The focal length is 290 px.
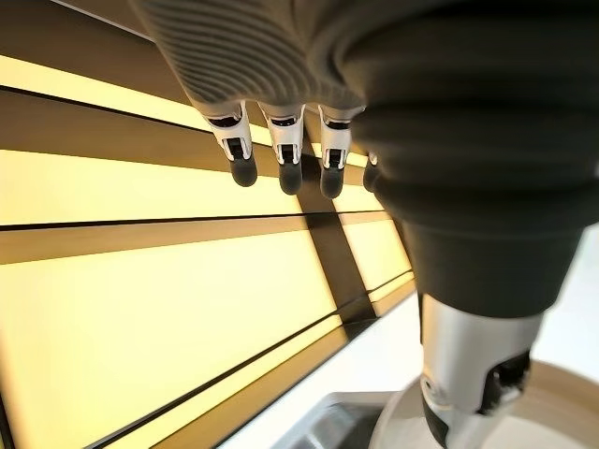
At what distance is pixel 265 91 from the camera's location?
0.276ft

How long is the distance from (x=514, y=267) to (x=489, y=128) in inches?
1.30

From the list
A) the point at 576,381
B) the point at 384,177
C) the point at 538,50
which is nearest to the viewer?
the point at 538,50

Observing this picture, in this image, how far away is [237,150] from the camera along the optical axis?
148 millimetres

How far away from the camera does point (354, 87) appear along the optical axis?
6.2cm

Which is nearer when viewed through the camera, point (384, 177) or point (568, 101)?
point (568, 101)

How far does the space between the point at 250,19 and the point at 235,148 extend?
0.283 ft

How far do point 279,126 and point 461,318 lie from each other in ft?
0.402

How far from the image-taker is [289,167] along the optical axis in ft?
0.593

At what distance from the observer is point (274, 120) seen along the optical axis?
0.145 metres

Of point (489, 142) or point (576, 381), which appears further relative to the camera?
point (576, 381)

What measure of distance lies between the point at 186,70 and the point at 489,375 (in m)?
0.123

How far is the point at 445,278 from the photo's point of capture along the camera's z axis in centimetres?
7.4

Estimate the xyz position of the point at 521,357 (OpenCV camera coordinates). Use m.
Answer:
(0.060, 0.032, 0.081)

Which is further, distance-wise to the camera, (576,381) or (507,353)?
(576,381)

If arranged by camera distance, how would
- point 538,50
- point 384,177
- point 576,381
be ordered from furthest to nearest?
point 576,381
point 384,177
point 538,50

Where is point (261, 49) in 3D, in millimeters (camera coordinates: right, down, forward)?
(-11, -46, 70)

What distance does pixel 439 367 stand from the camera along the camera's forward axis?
92mm

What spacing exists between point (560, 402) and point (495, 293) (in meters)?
0.214

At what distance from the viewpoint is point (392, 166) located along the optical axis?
0.065m

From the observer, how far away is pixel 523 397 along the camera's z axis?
21.6cm

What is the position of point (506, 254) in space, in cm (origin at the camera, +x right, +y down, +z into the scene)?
(4.4, 0.3, 6.5)
